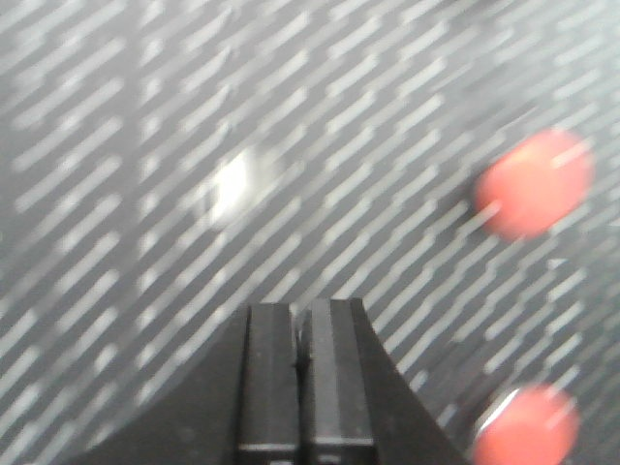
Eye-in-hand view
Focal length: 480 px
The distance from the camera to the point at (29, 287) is 0.201 meters.
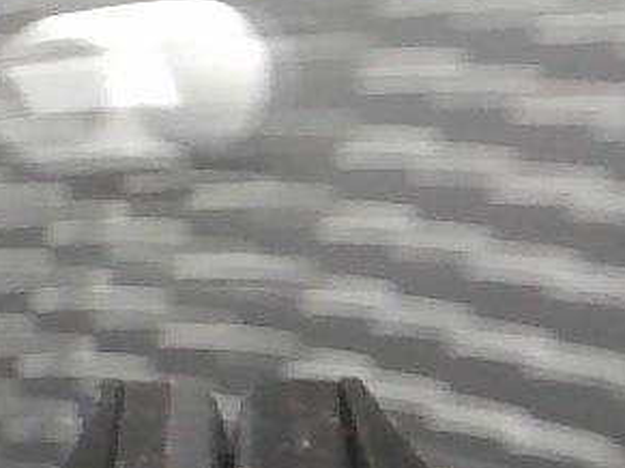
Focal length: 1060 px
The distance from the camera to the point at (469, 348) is 0.194 meters.
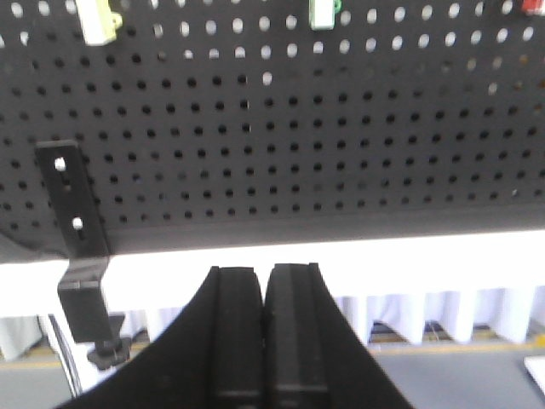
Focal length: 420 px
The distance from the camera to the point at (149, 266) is 0.318 meters.
